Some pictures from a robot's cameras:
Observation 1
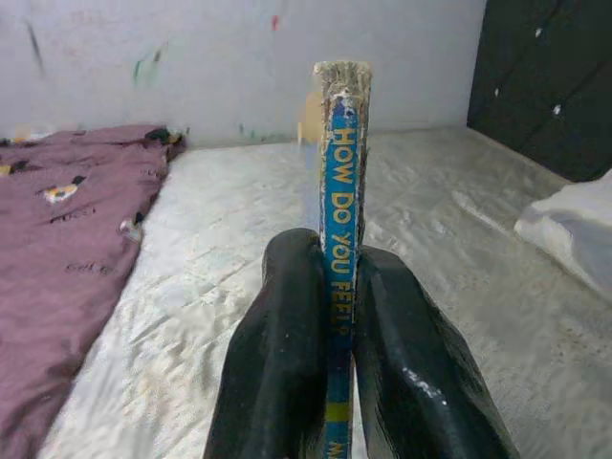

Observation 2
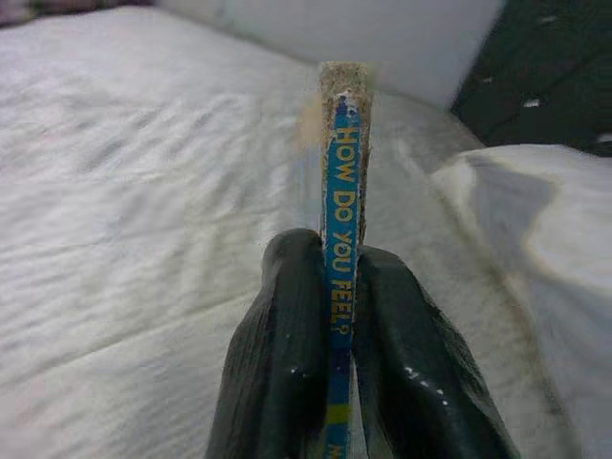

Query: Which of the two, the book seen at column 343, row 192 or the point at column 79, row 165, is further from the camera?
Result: the point at column 79, row 165
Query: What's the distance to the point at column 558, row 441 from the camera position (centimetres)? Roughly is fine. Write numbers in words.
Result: thirty-three centimetres
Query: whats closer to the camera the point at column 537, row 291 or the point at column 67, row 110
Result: the point at column 537, row 291
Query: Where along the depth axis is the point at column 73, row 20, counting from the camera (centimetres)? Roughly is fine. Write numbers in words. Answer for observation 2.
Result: eighty-six centimetres
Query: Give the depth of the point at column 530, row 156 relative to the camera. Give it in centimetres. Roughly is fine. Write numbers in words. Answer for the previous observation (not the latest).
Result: one hundred sixteen centimetres
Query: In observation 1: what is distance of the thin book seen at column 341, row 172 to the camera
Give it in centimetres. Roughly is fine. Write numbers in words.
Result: eight centimetres
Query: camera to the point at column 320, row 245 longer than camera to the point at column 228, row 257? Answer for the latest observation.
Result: no
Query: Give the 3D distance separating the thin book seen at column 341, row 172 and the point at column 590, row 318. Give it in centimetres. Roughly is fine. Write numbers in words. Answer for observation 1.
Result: seventy centimetres
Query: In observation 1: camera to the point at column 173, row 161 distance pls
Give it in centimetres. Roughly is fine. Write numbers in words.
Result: one hundred twenty-eight centimetres
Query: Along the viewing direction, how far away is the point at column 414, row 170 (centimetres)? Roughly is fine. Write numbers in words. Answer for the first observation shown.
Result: one hundred fifteen centimetres
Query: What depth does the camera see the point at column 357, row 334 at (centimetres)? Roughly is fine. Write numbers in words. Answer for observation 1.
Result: eight centimetres
